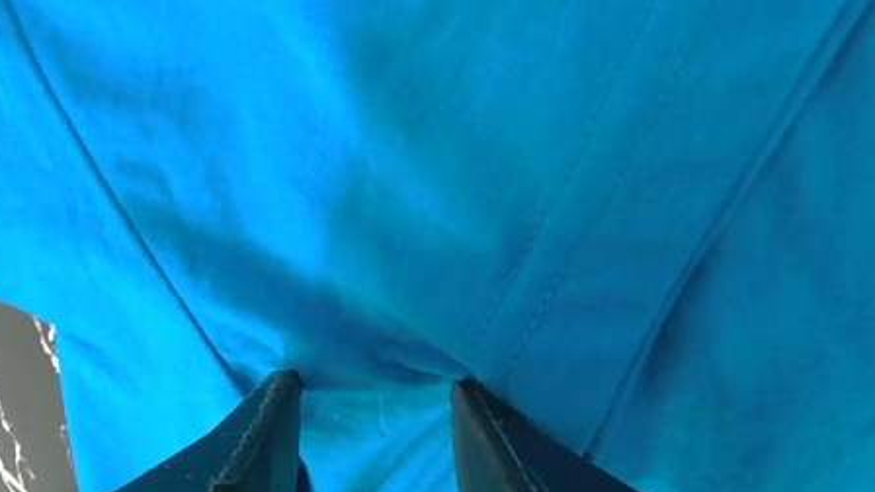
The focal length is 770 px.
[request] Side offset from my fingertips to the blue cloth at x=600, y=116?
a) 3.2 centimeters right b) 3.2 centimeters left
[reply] a)
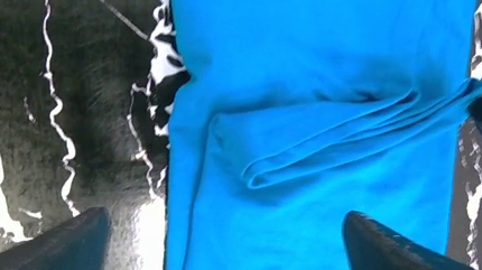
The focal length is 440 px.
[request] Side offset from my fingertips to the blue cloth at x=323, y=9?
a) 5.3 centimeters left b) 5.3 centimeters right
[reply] b)
